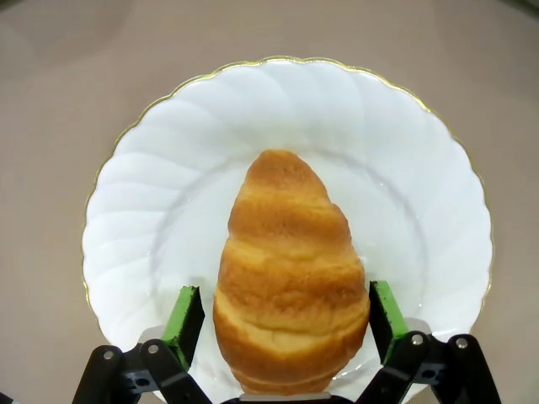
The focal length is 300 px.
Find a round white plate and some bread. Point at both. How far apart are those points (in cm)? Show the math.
Round white plate: at (151, 151), depth: about 13.0 cm
Bread: at (291, 278), depth: about 10.8 cm
Difference in the image plane: about 8.1 cm
Depth difference = 13.0 - 10.8 = 2.2 cm
Distance = sqrt(difference in the image plane^2 + depth difference^2) = sqrt(8.1^2 + 2.2^2) = 8.4 cm
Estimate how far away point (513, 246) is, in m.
0.146
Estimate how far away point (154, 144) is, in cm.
12.9
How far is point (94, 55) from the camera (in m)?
0.132
